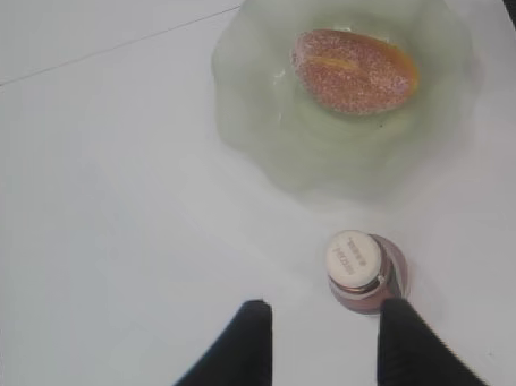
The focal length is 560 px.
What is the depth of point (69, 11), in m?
0.601
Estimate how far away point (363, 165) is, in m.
0.480
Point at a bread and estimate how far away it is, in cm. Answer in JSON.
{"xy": [356, 75], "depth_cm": 45.2}
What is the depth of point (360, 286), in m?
0.318
